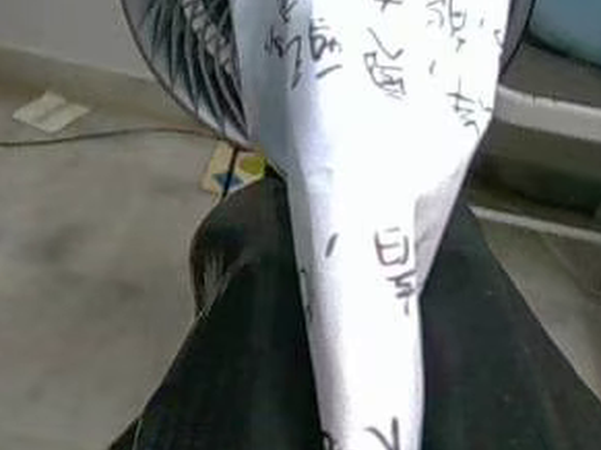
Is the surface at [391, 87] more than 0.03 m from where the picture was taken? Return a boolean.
True
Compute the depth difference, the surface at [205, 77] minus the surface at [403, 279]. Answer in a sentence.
The surface at [205, 77] is farther from the camera than the surface at [403, 279] by 0.486 m.
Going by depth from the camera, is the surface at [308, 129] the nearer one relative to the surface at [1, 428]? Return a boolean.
True
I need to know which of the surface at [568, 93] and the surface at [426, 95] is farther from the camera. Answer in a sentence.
Checking the surface at [568, 93] against the surface at [426, 95], the farther from the camera turns out to be the surface at [568, 93].
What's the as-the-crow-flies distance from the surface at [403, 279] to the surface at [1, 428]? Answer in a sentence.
The segment joining the surface at [403, 279] and the surface at [1, 428] has a length of 1.018 m.
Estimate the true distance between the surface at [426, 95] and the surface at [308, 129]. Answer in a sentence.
The distance separating the surface at [426, 95] and the surface at [308, 129] is roughly 0.009 m.
